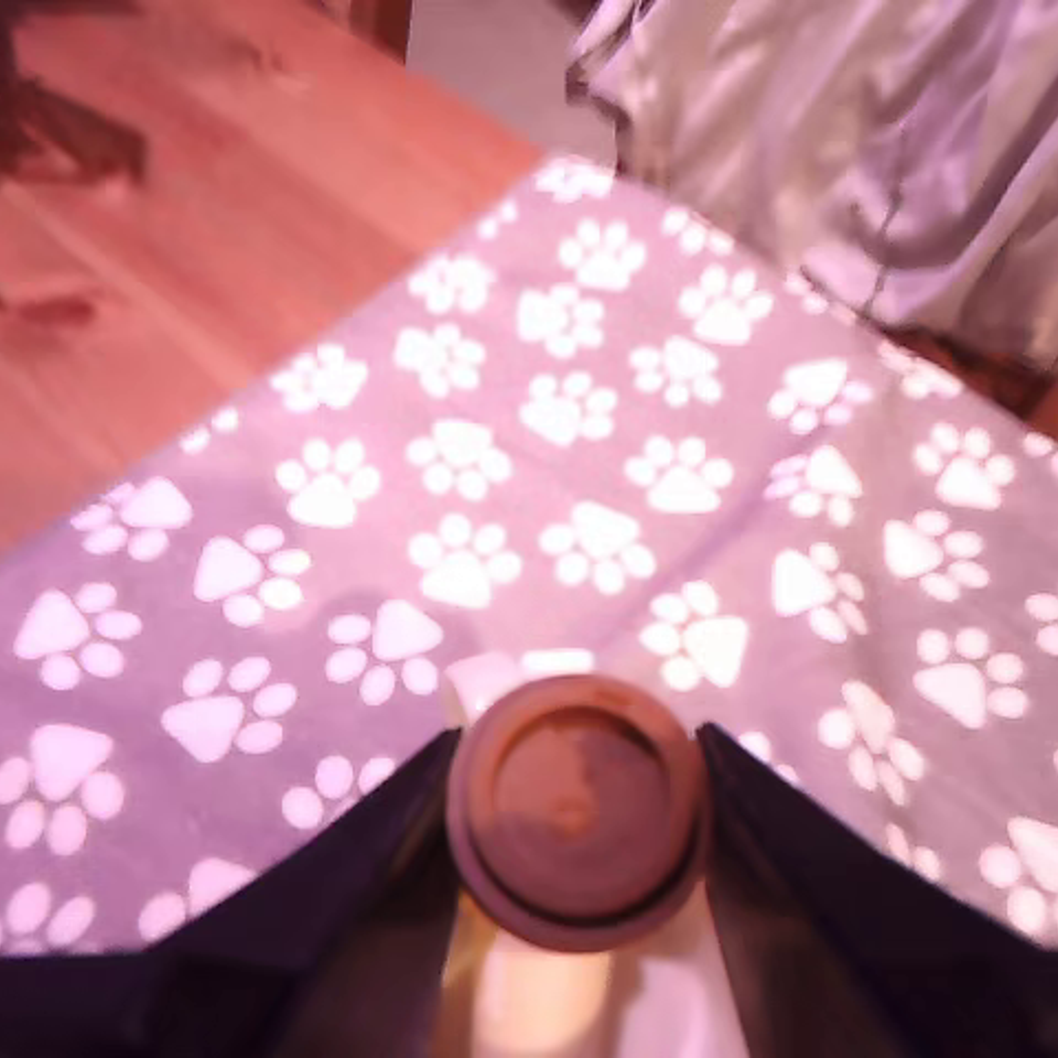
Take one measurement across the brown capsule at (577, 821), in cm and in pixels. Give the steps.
Real size ≈ 3.0 cm
Edge pixels: (577, 675), (577, 951)
Size in the image = 951 − 675 = 276 px
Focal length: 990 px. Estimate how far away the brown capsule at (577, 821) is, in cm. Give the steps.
Depth = focal length × real size ÷ size in the image = 990 × 3.0 ÷ 276 = 10.8 cm
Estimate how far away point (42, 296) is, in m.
0.355
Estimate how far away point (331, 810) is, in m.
0.252
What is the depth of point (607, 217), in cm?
39.0
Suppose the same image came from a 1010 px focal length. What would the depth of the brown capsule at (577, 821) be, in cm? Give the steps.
Depth = focal length × real size ÷ size in the image = 1010 × 3.0 ÷ 276 = 11.0 cm
